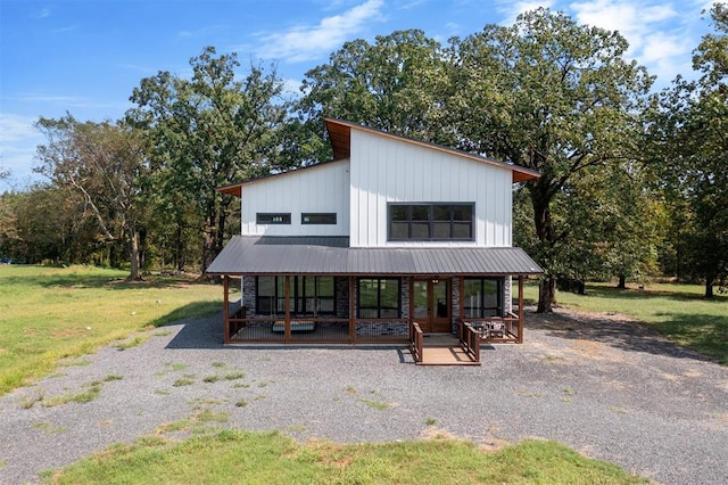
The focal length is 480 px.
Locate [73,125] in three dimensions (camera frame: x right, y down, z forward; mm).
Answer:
(-20719, -8312, 34375)

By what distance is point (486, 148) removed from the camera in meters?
21.9

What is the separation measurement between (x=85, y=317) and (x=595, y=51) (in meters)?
24.2

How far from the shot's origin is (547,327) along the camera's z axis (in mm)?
19234

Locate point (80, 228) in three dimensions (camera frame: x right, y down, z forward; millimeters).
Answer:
(-27957, -1401, 47500)

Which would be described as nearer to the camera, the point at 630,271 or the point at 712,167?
the point at 712,167

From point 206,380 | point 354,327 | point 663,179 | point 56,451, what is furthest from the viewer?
point 663,179

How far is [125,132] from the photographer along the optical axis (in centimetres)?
3547

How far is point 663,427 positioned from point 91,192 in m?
41.5

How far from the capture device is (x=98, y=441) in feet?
25.4

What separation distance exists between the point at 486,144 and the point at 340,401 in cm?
1536

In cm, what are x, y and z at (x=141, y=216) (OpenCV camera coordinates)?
(-1914, -220, 4150)

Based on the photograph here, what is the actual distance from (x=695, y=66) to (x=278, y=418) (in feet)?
61.6

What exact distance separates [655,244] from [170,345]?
31188 mm

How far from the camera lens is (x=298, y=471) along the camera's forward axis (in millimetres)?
6715

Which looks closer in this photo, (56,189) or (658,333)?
(658,333)

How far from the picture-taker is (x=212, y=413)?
29.7 feet

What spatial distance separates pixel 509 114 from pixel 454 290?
8207 millimetres

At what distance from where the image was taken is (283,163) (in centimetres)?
3500

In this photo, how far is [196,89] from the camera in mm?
35094

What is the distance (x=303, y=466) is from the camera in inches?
272

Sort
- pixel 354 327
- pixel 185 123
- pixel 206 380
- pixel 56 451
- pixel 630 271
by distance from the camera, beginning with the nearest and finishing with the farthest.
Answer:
pixel 56 451 < pixel 206 380 < pixel 354 327 < pixel 630 271 < pixel 185 123

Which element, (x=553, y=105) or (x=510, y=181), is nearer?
(x=510, y=181)
